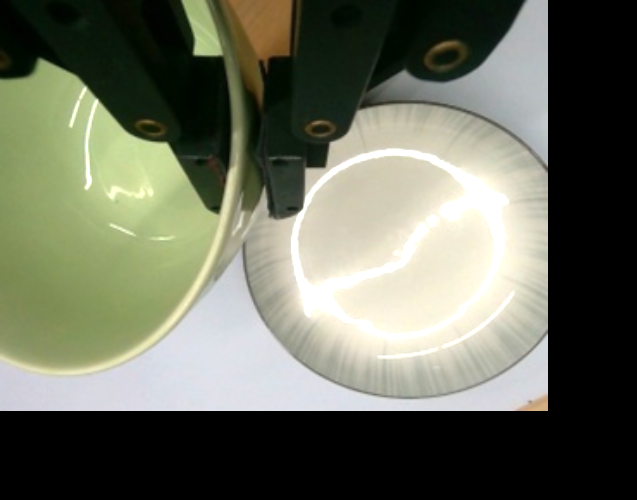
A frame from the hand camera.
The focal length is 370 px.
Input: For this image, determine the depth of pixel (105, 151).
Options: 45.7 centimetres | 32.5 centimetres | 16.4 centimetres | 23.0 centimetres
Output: 16.4 centimetres
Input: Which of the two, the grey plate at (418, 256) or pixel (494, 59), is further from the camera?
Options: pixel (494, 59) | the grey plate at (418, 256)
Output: the grey plate at (418, 256)
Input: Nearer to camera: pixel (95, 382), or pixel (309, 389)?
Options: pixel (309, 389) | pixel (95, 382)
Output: pixel (309, 389)
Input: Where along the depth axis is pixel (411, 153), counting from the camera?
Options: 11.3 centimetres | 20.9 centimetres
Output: 20.9 centimetres
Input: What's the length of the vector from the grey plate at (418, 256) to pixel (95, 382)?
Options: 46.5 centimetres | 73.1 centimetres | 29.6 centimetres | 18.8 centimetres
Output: 29.6 centimetres
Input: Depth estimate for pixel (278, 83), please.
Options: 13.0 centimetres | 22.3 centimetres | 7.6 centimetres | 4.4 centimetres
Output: 7.6 centimetres
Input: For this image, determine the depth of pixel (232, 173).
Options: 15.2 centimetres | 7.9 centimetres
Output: 7.9 centimetres
